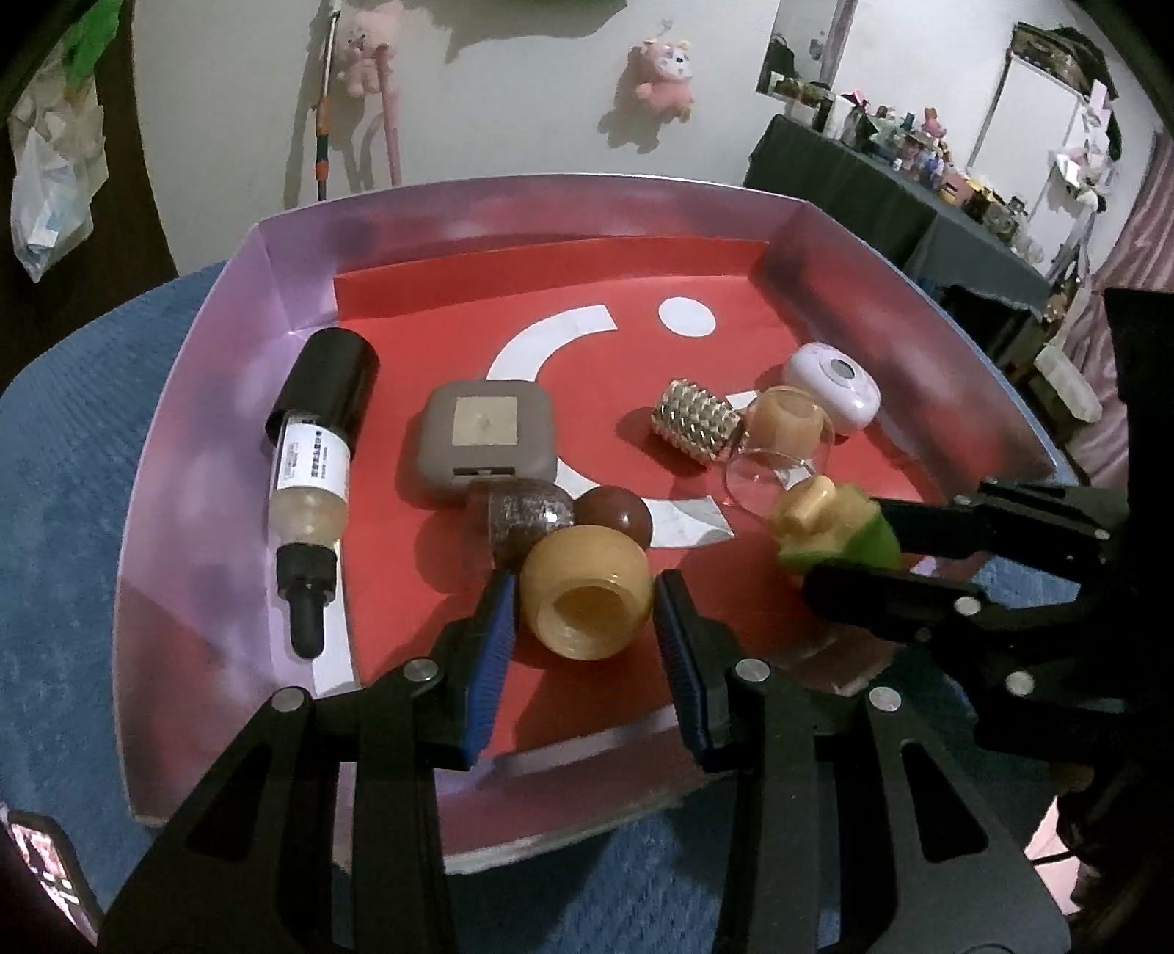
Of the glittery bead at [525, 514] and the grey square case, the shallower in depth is the glittery bead.
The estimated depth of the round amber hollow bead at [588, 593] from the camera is 0.11 meters.
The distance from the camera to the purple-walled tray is 0.11 meters.
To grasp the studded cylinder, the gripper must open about 0.03 meters.
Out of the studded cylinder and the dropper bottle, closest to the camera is the dropper bottle.
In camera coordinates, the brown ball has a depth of 0.13 meters.
